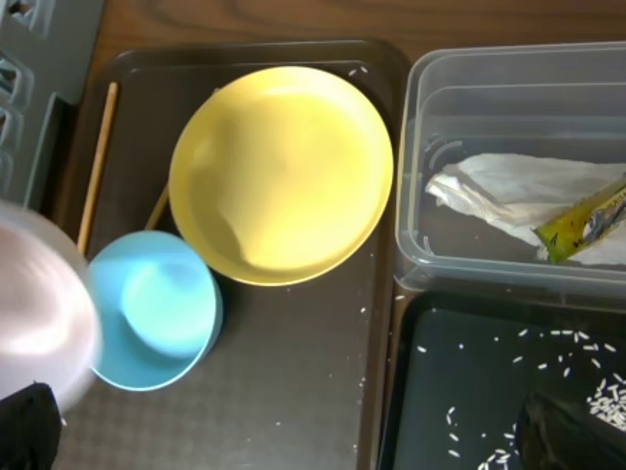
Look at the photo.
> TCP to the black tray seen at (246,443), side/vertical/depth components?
I'd say 2.9 cm left, 20.9 cm down and 19.5 cm forward.
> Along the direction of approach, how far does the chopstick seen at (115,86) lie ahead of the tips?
Something like 40.5 cm.
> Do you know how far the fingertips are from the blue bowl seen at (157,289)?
Estimated at 32.1 cm.
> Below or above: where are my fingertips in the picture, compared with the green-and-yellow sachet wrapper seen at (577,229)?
In the picture, the fingertips are below the green-and-yellow sachet wrapper seen at (577,229).
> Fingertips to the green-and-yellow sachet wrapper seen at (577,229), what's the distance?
The green-and-yellow sachet wrapper is 28.4 cm away.
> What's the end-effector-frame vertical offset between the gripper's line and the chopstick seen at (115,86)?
3.4 cm up in the wrist view.
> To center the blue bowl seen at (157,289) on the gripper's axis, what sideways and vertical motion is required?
The alignment correction needed for the blue bowl seen at (157,289) in the end effector's frame is 10.8 cm left and 12.0 cm down.
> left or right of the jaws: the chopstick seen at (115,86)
Left!
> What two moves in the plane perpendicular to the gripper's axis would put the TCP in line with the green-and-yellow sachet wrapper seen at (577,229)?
The sideways and vertical offset from the gripper's axis to the green-and-yellow sachet wrapper seen at (577,229) is 18.9 cm right and 3.6 cm down.
